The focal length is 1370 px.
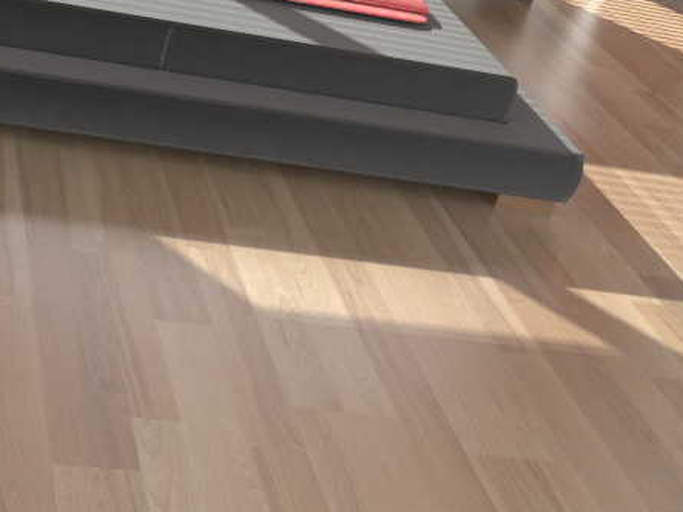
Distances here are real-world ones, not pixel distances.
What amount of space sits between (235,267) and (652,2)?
12.3 feet

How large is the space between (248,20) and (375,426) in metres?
1.28

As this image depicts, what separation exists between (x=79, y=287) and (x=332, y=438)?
1.95 ft

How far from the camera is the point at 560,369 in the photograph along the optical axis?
2.92 meters

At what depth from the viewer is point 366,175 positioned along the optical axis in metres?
3.42

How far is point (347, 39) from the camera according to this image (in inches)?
137

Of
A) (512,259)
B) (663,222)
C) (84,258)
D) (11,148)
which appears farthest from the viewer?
(663,222)

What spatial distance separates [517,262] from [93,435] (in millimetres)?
1382

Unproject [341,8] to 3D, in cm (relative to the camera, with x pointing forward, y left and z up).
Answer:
(365, 0, 66)

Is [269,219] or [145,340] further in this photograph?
[269,219]

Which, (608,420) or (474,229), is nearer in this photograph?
(608,420)

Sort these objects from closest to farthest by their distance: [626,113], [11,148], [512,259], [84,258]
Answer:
[84,258]
[11,148]
[512,259]
[626,113]

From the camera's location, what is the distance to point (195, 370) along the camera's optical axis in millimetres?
2518

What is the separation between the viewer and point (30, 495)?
208cm

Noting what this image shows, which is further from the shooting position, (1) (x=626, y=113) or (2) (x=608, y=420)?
(1) (x=626, y=113)

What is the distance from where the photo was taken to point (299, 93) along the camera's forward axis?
3.40m

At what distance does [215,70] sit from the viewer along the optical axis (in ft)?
10.9

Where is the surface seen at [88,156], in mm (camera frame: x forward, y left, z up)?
(3186, 596, 234)

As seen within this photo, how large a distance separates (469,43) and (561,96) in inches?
36.6

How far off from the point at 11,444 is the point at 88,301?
1.64 ft

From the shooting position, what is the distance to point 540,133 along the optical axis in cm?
361

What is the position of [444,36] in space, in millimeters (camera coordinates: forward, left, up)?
(3730, -277, 595)

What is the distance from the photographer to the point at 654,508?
8.41 feet
